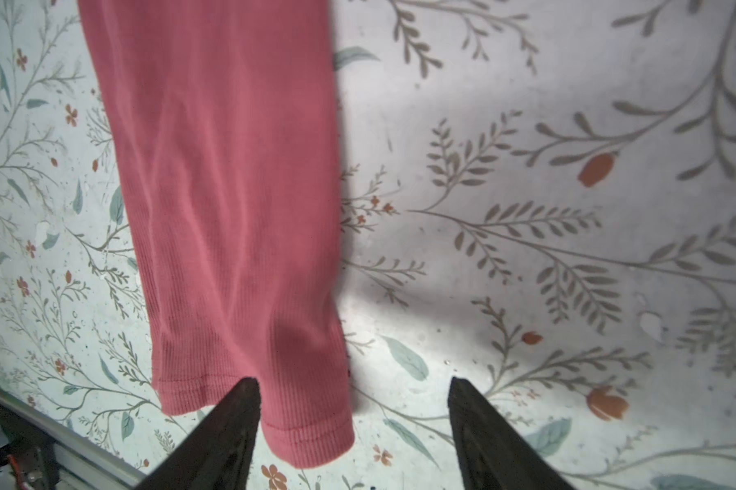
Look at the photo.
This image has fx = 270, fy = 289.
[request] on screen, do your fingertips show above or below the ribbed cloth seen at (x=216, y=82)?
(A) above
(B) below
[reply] (B) below
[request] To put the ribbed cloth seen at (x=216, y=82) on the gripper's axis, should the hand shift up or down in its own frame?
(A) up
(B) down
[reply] (A) up
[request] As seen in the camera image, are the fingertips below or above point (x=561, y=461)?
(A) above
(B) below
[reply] (A) above
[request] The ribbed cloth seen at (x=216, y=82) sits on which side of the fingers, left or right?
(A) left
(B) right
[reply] (A) left
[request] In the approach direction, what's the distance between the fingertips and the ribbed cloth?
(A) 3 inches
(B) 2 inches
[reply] (A) 3 inches
